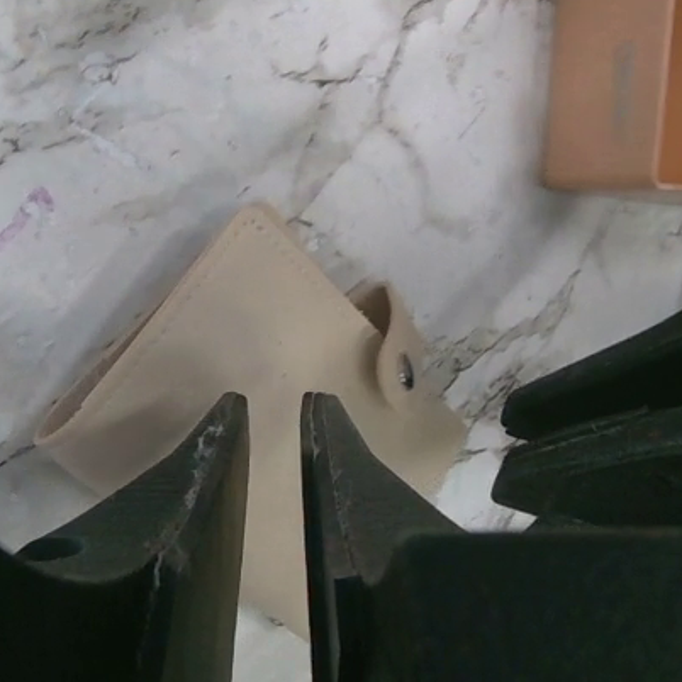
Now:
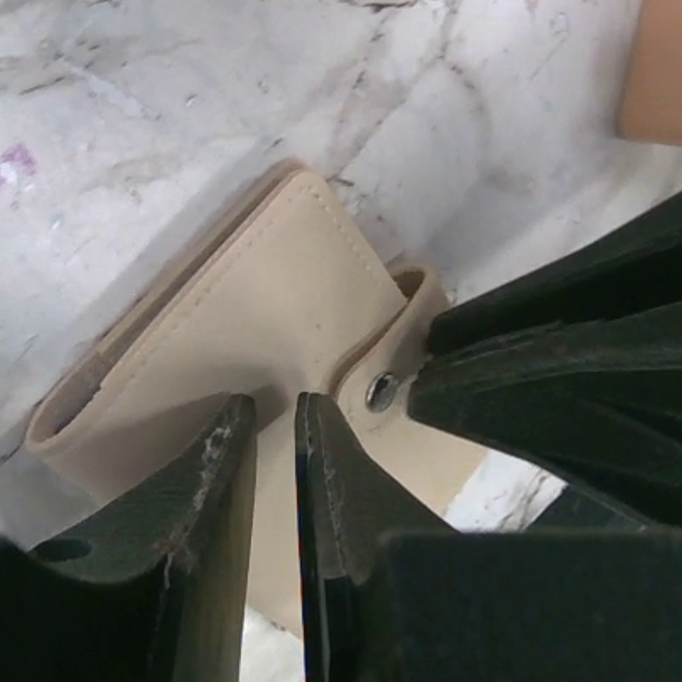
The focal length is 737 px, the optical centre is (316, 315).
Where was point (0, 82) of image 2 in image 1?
[27, 140]
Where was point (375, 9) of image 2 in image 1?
[320, 84]
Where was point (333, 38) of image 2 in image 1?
[287, 107]
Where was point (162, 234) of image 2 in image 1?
[154, 262]
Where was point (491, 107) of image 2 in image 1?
[426, 162]
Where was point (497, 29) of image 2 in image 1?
[425, 99]
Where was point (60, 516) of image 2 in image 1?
[74, 505]
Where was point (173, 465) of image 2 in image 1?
on the gripper
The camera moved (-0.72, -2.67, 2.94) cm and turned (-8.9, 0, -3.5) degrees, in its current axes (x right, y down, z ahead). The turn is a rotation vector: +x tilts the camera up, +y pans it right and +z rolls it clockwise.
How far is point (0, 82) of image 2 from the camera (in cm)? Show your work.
Same point in image 1: (27, 140)
Lens distortion: small
Without the rotation = (27, 140) rotated by (8.9, 0, 3.5) degrees = (27, -5)
Parallax in y = -5 − 82 = -87 px
Pixels from centre = -5 − 315 = -320 px
Depth = (focal length × move down − pixels from centre × move ahead) ÷ parallax = (737 × (-2.67) − (-320) × 2.94) ÷ (-87) = (-1967.79 − (-940.8)) ÷ (-87) = -1026.99 ÷ (-87) = 11.8 cm
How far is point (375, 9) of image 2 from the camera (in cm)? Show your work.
Same point in image 1: (320, 84)
Lens distortion: small
Without the rotation = (320, 84) rotated by (8.9, 0, 3.5) degrees = (339, -48)
Parallax in y = -48 − 9 = -57 px
Pixels from centre = -48 − 315 = -363 px
Depth = (focal length × move down − pixels from centre × move ahead) ÷ parallax = (737 × (-2.67) − (-363) × 2.94) ÷ (-57) = (-1967.79 − (-1067.22)) ÷ (-57) = -900.57 ÷ (-57) = 15.8 cm
